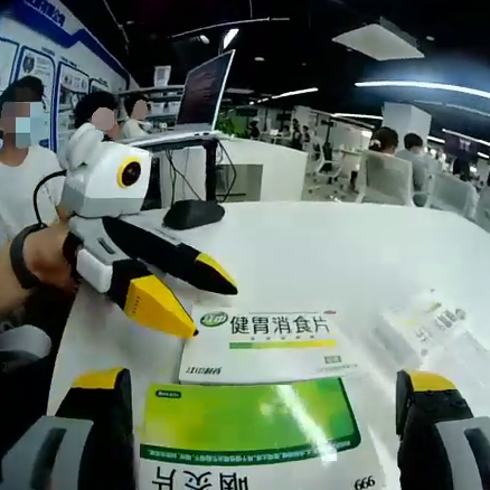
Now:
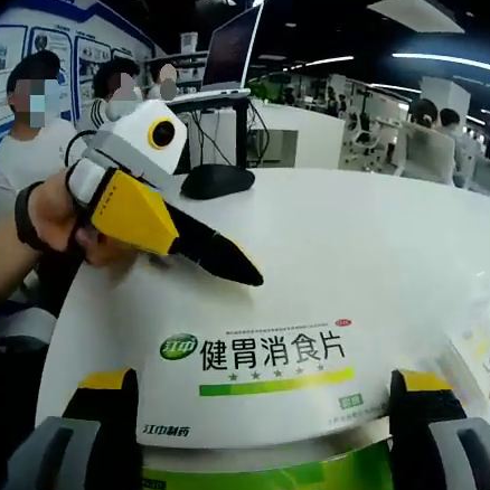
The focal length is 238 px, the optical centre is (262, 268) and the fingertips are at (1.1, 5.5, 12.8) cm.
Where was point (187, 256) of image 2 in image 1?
[172, 275]
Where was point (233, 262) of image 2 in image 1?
[213, 277]
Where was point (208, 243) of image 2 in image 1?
[193, 263]
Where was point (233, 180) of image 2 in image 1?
[206, 213]
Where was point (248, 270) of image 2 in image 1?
[225, 284]
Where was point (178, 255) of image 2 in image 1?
[165, 275]
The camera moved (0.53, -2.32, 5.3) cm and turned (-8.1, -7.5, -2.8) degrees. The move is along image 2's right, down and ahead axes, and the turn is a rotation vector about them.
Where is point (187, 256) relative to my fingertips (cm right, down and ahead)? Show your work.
In image 1: (172, 275)
Lens distortion: too large to triangulate
Depth by eye ≈ 17.1 cm
Right of the camera ≈ -5.6 cm
Down from the camera ≈ -0.9 cm
Offset = (right, down, depth) - fingertips = (-5.6, -0.9, 17.1) - (1.1, 5.5, 12.8) = (-6.7, -6.4, 4.3) cm
Between the fingers? no
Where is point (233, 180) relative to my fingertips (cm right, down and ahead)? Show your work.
In image 1: (206, 213)
Lens distortion: small
Without the rotation = (206, 213) rotated by (8.1, 7.5, 2.8) degrees = (240, 176)
Parallax in x = 240 - 233 = 7 px, too small to triangulate
Depth by eye ≈ 29.8 cm
Right of the camera ≈ -3.8 cm
Down from the camera ≈ -11.7 cm
Offset = (right, down, depth) - fingertips = (-3.8, -11.7, 29.8) - (1.1, 5.5, 12.8) = (-4.9, -17.2, 17.0) cm
Between the fingers? no
